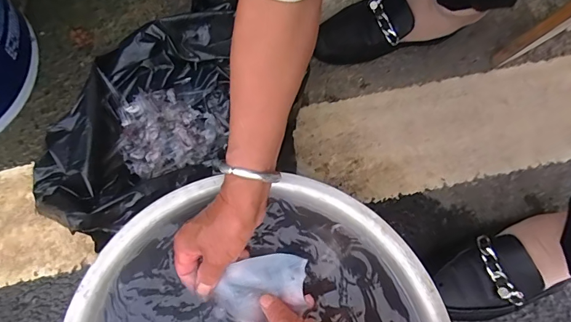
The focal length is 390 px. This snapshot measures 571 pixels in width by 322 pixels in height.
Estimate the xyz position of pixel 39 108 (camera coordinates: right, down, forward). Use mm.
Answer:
(-347, -74, 523)

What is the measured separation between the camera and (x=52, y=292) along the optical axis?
458 millimetres

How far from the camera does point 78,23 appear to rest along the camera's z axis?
561 mm

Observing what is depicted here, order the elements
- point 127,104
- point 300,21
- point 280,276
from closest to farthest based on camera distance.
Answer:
point 300,21, point 280,276, point 127,104

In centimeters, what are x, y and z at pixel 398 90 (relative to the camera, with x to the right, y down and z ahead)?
(16.0, -10.2, 57.2)

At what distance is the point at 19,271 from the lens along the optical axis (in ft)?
1.509

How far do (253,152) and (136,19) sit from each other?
0.373 m

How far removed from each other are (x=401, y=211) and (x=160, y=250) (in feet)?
1.015

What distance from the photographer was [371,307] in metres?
0.396

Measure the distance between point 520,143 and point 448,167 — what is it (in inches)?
4.31

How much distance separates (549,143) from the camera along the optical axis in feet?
1.864

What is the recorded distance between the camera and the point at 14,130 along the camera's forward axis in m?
0.511

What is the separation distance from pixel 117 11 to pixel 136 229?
0.371 meters

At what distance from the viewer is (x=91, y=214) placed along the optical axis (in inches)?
16.02

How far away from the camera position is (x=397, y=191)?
53.3 centimetres

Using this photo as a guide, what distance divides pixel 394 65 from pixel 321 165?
19.3 cm

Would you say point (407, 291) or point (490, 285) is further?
point (490, 285)

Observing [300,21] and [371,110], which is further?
[371,110]

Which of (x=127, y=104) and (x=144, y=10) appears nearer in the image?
(x=127, y=104)

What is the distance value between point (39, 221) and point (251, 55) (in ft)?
1.228

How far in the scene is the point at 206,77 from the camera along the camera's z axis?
494 millimetres

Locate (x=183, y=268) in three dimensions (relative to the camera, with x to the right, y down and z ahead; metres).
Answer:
(-0.101, 0.105, 0.378)

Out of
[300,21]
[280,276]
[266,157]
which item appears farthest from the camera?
[280,276]
